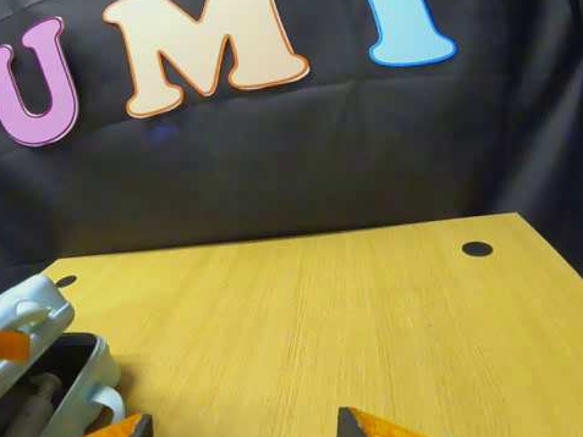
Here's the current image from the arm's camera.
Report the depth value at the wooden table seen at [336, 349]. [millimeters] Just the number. 484
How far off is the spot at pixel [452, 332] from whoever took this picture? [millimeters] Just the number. 475
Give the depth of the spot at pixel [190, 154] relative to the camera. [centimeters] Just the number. 80.2
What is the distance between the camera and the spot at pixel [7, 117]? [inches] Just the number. 30.2
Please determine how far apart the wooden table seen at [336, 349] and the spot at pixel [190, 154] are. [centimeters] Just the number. 54.5
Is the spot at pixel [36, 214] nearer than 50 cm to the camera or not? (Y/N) N
